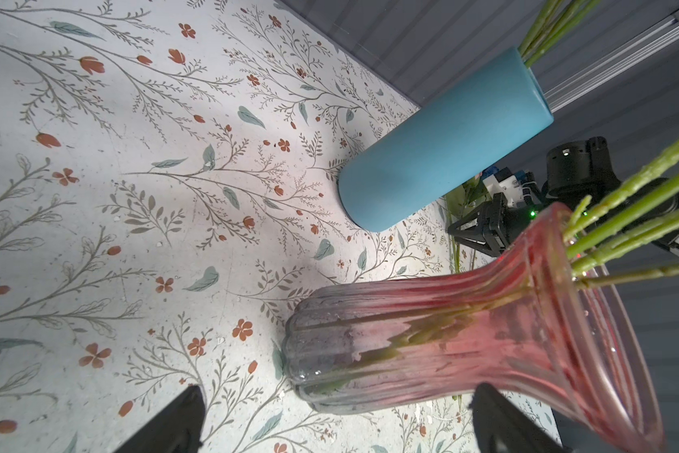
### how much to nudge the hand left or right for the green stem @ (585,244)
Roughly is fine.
116 mm to the right

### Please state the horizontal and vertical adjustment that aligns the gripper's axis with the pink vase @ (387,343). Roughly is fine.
31 mm to the right, 42 mm down

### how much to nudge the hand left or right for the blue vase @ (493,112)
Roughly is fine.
130 mm to the right

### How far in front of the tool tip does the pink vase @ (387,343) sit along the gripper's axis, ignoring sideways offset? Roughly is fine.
Approx. 64 mm

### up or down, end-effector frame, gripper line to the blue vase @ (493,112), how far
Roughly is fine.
76 mm up

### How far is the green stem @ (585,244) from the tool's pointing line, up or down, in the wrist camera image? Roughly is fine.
30 mm up

